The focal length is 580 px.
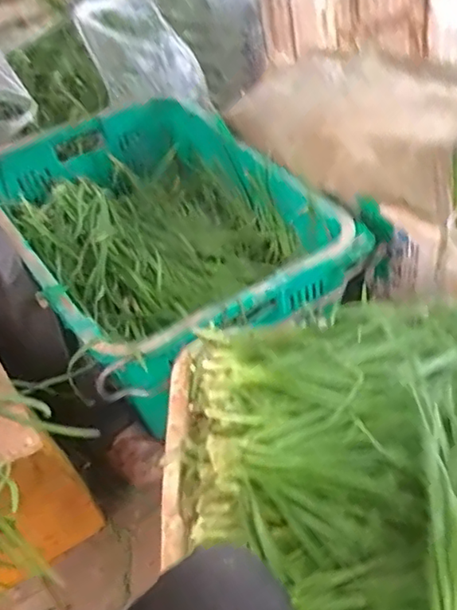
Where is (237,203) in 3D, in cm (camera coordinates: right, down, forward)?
(3.0, -20.3, 133.0)

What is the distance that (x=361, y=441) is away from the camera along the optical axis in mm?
637

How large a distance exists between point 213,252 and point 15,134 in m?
0.514

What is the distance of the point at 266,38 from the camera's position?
79.11 inches

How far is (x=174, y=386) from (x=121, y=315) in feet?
1.090

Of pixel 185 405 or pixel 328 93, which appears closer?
pixel 185 405

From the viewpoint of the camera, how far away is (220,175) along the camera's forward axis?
1318 millimetres

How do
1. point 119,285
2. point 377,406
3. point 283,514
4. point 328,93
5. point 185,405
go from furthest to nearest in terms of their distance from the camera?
point 328,93
point 119,285
point 185,405
point 377,406
point 283,514

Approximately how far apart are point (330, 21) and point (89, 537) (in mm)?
1347

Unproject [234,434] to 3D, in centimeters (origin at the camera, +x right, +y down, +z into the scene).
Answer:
(0.8, 16.3, 71.0)

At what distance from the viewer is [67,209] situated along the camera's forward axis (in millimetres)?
1278

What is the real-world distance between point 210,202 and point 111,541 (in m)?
0.738

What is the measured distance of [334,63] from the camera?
1389 millimetres

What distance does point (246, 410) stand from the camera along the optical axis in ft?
2.369

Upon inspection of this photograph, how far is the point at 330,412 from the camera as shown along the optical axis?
0.667 m

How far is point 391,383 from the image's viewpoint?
27.34 inches

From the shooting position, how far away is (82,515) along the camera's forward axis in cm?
97.4

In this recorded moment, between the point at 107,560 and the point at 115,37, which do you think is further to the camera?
the point at 115,37

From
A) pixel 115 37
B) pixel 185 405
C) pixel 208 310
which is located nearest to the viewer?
pixel 185 405

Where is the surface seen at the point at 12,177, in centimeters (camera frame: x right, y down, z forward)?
(-42.3, -23.4, 133.9)

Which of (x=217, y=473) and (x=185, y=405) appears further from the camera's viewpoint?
(x=185, y=405)

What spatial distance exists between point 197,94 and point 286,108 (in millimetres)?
326

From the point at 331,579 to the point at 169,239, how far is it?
767 mm
